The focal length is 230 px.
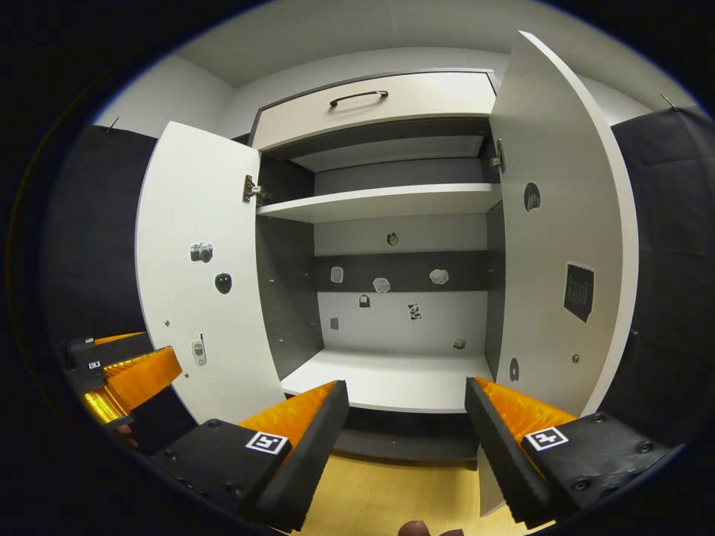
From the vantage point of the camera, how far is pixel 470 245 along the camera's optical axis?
1.677 feet

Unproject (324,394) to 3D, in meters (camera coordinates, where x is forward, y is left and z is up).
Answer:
(0.119, 0.024, -0.086)

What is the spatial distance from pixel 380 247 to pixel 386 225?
6.5 centimetres

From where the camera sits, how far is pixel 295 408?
10.0 centimetres

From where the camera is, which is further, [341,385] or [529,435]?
[341,385]

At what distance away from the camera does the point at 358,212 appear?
49.7cm

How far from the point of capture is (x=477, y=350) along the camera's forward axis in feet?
1.733

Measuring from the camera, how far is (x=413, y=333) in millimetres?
589

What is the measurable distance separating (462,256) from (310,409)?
0.523 m

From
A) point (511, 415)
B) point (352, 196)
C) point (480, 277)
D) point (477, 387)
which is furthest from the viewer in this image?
point (480, 277)

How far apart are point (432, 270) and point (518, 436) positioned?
527 millimetres

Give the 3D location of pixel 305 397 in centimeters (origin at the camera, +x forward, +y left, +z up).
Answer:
(11.3, 3.6, -8.5)

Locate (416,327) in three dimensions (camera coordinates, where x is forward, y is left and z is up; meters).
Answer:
(0.584, -0.155, -0.178)

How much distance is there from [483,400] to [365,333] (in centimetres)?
56.8

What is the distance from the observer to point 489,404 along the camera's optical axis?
0.084m

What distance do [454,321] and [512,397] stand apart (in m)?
0.497

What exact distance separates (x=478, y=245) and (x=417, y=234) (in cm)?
15.6

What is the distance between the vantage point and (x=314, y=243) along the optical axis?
2.175 ft

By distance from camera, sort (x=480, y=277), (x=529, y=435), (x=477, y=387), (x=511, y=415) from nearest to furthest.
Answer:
1. (x=529, y=435)
2. (x=511, y=415)
3. (x=477, y=387)
4. (x=480, y=277)

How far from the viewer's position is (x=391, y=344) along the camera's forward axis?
0.615m

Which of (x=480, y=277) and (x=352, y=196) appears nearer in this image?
(x=352, y=196)

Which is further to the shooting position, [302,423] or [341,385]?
[341,385]

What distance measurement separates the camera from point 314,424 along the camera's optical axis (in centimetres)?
8.5
